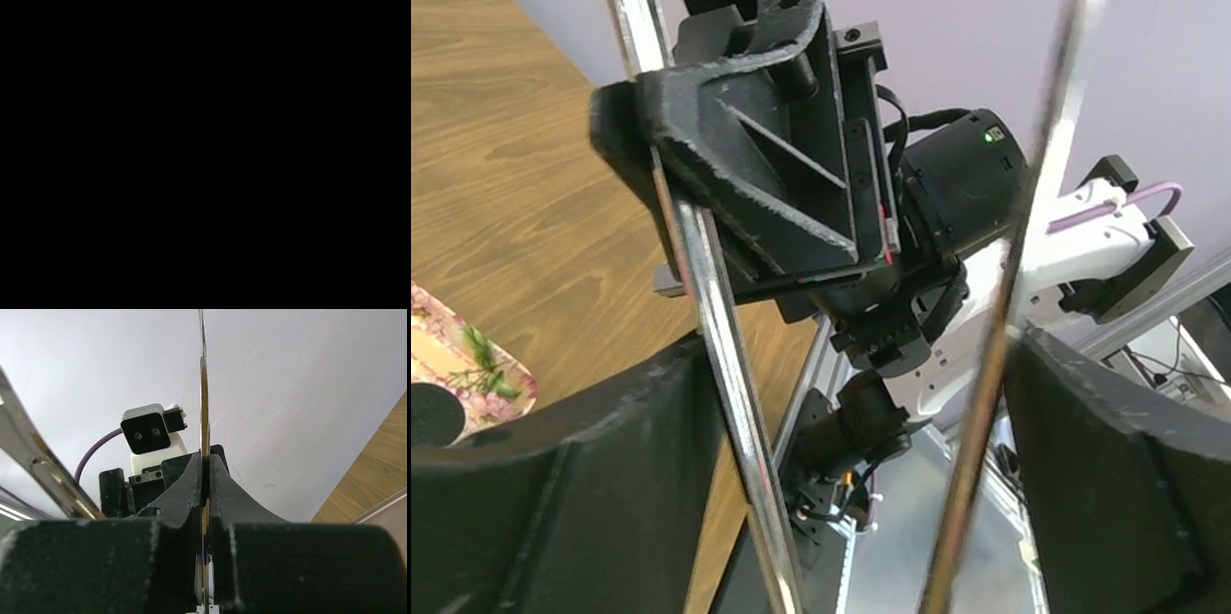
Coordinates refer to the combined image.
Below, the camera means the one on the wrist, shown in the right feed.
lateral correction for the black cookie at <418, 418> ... left
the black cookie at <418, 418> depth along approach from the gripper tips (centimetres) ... 6.8
